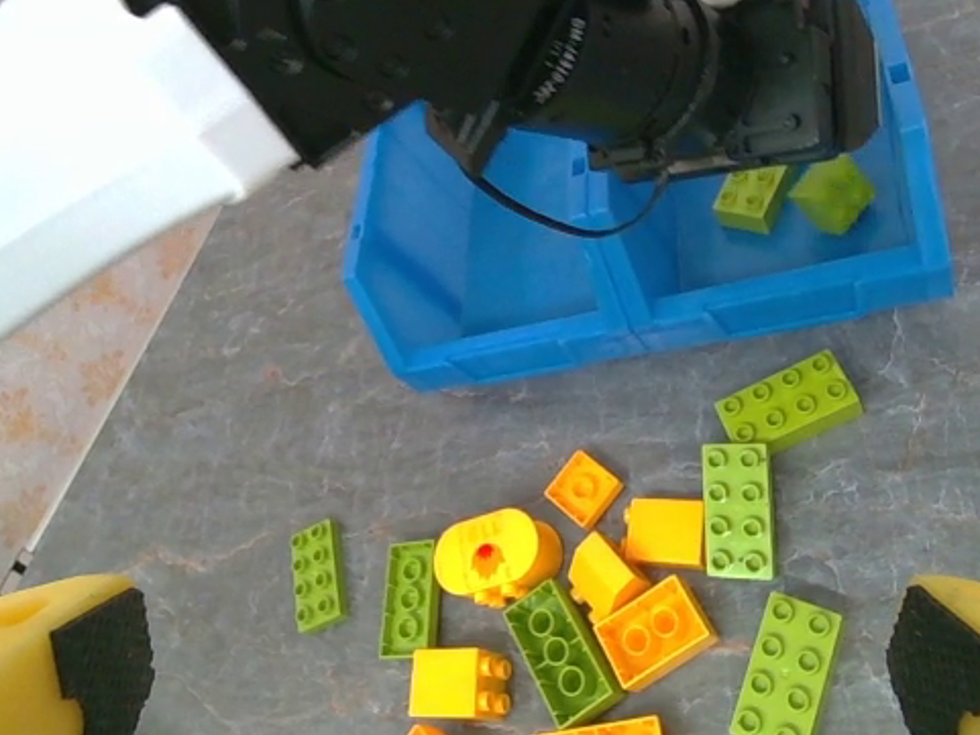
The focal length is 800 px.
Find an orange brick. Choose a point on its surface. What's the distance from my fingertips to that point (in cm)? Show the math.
Where the fingertips would meet: pixel (518, 612), depth ≈ 9.3 cm
Orange brick: pixel (659, 630), depth ≈ 37.3 cm
Forward = object depth − fingertip depth = 37.3 − 9.3 = 28.0 cm
Right of the fingertips ≈ 6.7 cm
Down from the fingertips ≈ 11.4 cm
Straight-line distance = √(forward² + right² + down²) = √(28.0² + 6.7² + 11.4²) = 31.0 cm
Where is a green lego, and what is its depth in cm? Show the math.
Position in the image: (807, 400)
Edge pixels: (730, 435), (848, 380)
Size in the image = √((848 − 730)² + (435 − 380)²) = 130 px
Real size ≈ 6.2 cm
Distance from the camera = focal length × real size ÷ size in the image = 800 × 6.2 ÷ 130 = 38.2 cm
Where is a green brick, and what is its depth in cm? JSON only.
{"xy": [795, 650], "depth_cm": 34.3}
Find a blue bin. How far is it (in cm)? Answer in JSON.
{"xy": [504, 300], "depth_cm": 53.5}
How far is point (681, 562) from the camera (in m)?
0.387
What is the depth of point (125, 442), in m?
0.663
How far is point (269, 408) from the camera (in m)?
0.598
